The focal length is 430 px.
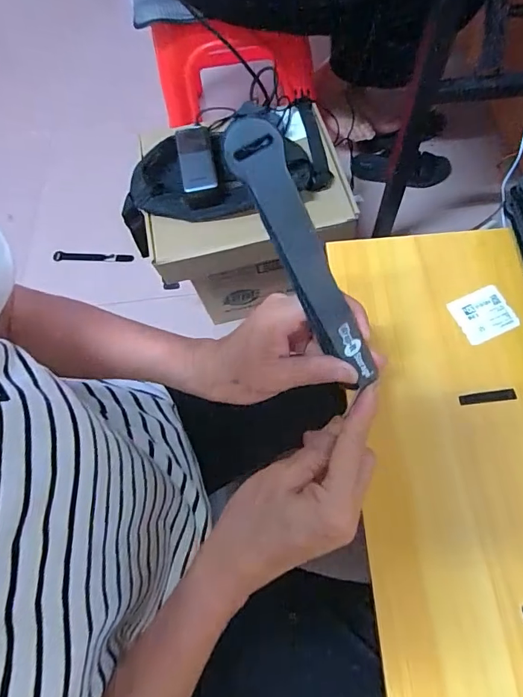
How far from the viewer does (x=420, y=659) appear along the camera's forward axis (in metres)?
0.38

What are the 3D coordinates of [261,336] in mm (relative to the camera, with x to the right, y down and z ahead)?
(2, -13, 278)

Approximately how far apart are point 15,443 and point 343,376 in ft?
0.59

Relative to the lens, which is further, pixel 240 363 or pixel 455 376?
pixel 455 376

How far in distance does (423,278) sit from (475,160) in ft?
2.71

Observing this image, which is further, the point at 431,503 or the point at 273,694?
the point at 273,694

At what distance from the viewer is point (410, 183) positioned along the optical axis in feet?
3.48

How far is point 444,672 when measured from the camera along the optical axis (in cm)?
37.2

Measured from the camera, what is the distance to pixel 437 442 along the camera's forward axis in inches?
16.11

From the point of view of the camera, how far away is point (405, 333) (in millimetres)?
438

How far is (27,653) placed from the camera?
0.24 m

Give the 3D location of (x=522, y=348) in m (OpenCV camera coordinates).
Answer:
(0.264, -0.005, 0.419)

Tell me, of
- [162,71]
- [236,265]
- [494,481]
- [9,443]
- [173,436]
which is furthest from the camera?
[162,71]

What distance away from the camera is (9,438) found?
9.54 inches

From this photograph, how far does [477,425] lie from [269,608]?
306mm

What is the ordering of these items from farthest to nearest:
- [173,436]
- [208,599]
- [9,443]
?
1. [173,436]
2. [208,599]
3. [9,443]

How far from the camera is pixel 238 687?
509 mm

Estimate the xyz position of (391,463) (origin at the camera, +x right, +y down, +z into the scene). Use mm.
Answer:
(120, 94, 409)

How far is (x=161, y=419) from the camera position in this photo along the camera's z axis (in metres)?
0.47

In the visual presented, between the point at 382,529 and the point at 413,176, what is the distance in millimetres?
971

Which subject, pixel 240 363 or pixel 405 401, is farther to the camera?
pixel 405 401

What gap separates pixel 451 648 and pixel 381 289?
294 millimetres

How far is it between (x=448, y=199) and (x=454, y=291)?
0.78 meters
